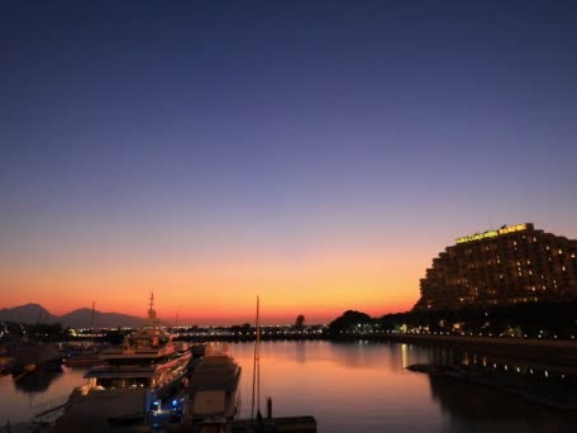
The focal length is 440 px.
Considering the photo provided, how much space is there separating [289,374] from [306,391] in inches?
827

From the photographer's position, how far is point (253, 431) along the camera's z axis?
30963 millimetres

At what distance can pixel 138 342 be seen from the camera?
5779cm

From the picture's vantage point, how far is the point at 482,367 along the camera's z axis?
68879mm

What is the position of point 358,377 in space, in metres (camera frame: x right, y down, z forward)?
(11.15, 25.60, 68.95)

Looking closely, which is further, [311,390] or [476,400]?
[311,390]

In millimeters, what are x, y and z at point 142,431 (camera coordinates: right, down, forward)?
(-10124, 14967, 30931)

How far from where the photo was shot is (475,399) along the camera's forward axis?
4672cm

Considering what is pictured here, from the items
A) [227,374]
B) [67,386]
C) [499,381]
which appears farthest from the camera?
[67,386]

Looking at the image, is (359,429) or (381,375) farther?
(381,375)

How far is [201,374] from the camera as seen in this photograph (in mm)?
46728

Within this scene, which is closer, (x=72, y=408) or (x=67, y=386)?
(x=72, y=408)

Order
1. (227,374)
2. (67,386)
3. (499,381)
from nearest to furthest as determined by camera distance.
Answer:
(227,374)
(499,381)
(67,386)

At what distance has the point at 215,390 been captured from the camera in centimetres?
3651

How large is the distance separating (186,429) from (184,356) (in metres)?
39.1

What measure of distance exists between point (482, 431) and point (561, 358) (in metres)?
47.1

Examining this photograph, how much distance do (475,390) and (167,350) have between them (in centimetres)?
3728

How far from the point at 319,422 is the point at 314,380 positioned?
1184 inches

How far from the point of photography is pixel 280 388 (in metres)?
62.6

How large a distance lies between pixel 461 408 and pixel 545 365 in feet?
122

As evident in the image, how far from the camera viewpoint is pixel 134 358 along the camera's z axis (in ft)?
153

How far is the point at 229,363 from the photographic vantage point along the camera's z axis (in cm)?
5299

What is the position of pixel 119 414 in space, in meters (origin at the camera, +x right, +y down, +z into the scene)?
(-13.40, 15.82, 35.48)
